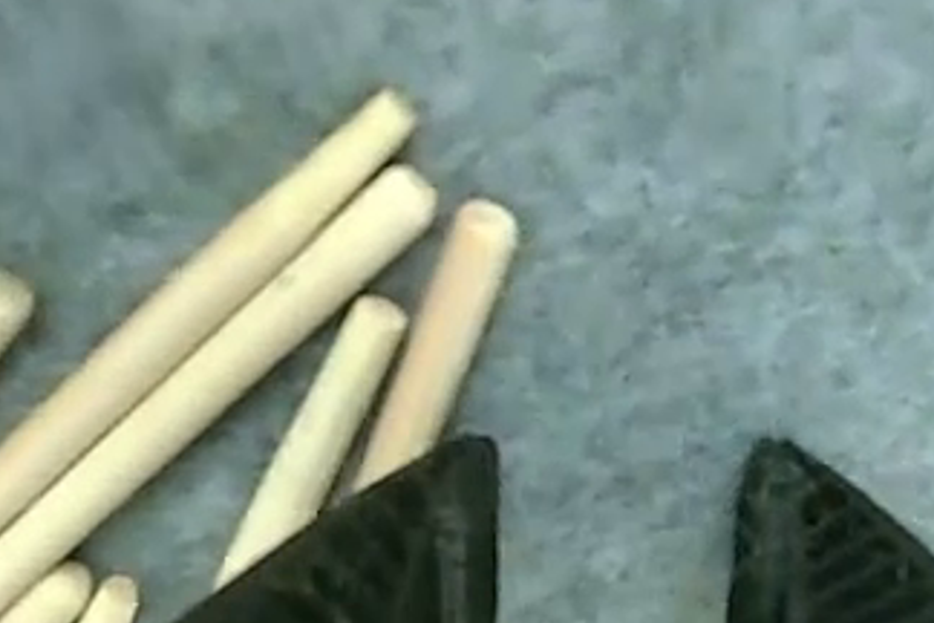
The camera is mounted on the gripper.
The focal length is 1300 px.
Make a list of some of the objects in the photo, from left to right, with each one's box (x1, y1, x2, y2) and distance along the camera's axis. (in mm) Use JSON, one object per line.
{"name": "wooden stick", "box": [216, 297, 406, 588], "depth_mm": 116}
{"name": "wooden stick", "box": [355, 199, 519, 490], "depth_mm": 108}

